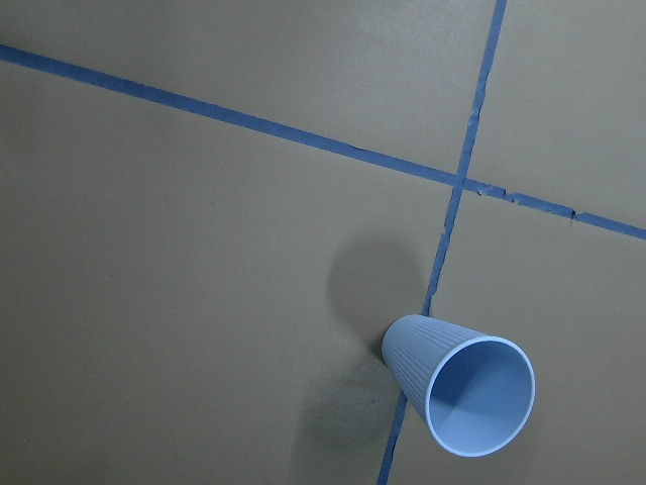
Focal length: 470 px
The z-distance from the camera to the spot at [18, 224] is 31.9 cm.
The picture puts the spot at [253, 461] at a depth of 38.5 cm.
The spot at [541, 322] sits 44.8 cm from the camera.
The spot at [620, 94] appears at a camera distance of 44.2 cm.
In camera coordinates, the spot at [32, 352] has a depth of 33.0 cm.
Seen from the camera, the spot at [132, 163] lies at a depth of 33.4 cm.
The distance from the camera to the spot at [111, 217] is 33.4 cm.
